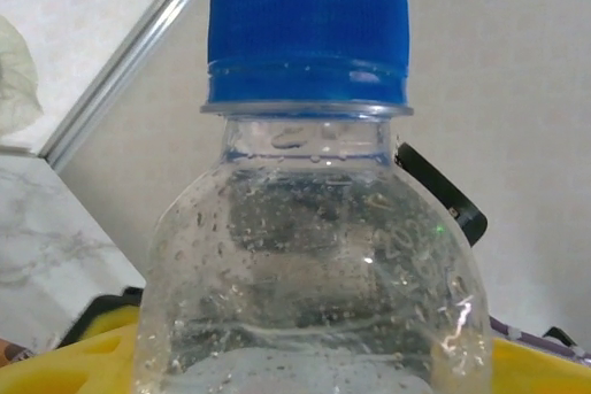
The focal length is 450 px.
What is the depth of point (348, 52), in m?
0.075
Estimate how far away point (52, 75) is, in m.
0.764
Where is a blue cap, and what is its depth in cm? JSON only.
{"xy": [308, 36], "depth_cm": 7.4}
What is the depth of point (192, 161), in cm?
85.2
